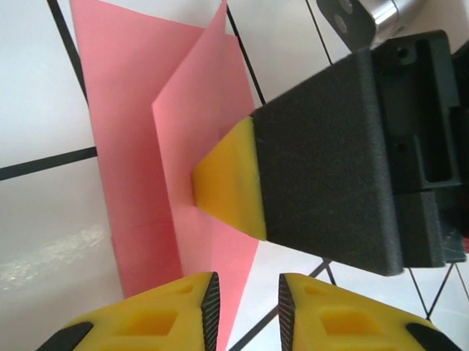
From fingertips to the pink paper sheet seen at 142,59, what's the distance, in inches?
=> 4.4 in.
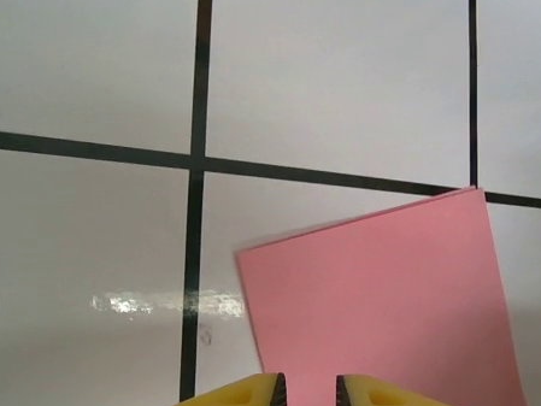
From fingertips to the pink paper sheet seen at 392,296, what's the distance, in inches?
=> 2.5 in.
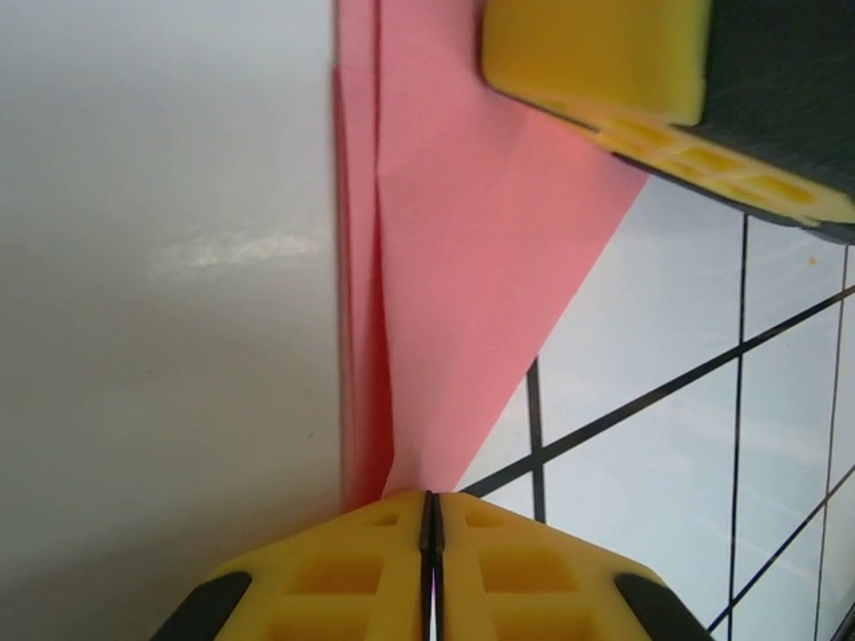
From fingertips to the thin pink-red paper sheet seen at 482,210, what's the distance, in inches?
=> 2.2 in.
